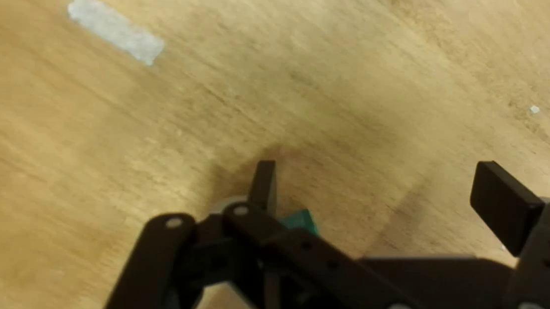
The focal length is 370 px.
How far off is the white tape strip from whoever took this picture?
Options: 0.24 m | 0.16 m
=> 0.16 m
